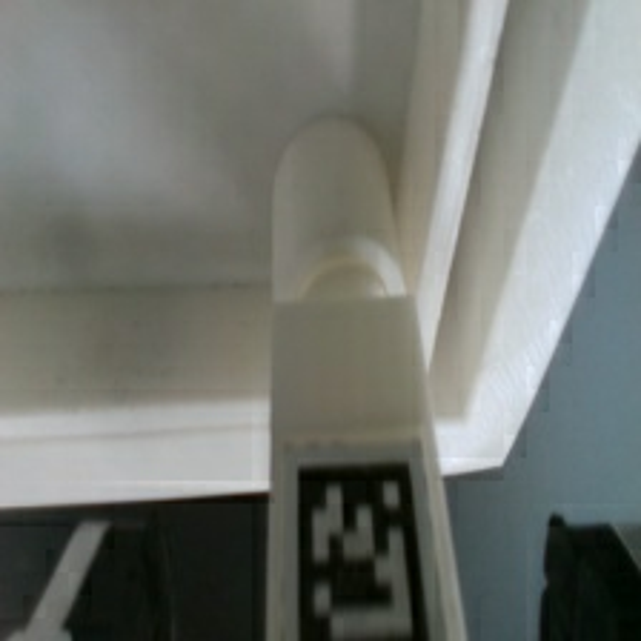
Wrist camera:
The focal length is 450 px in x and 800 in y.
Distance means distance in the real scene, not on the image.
The Euclidean distance from the point at (101,350) to the point at (324,276) measures 7.0 cm.
The depth of the point at (510,482) minus the depth of the point at (181,370) comes out to 8.6 cm.
Between the point at (204,47) and the point at (101,350), the nearer to the camera turns out to be the point at (204,47).
In this photo, of the point at (324,276) and the point at (184,356), the more distant one is the point at (184,356).
The point at (330,32) sits 10.8 cm from the camera.
